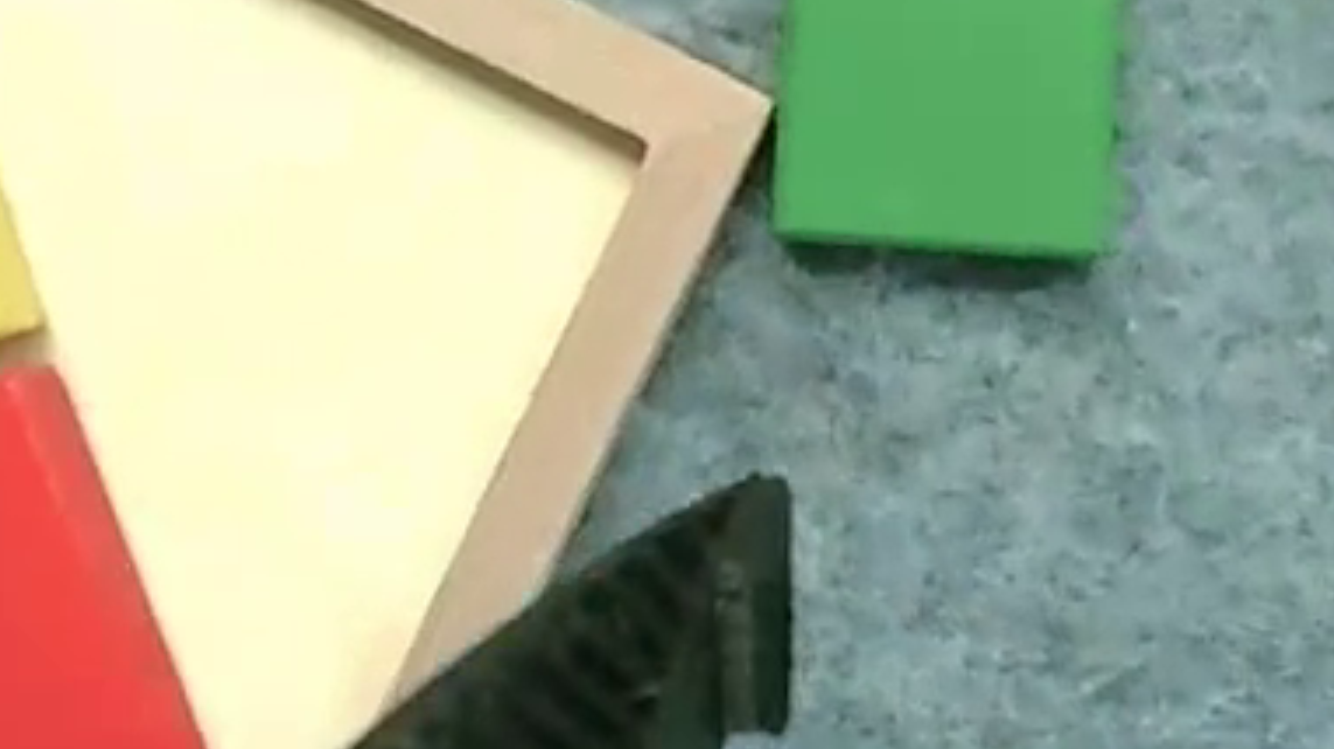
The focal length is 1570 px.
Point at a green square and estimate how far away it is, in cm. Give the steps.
Position in the image: (954, 82)
Endpoints: (777, 76), (1119, 99)
Span in pixels = √((1119 − 777)² + (99 − 76)²) = 343 px
Physical span ≈ 3.5 cm
Distance = focal length × physical span ÷ span in pixels = 1570 × 3.5 ÷ 343 = 16.0 cm
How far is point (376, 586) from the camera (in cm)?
17.4
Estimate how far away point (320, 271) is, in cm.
17.4
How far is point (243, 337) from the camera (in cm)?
17.4
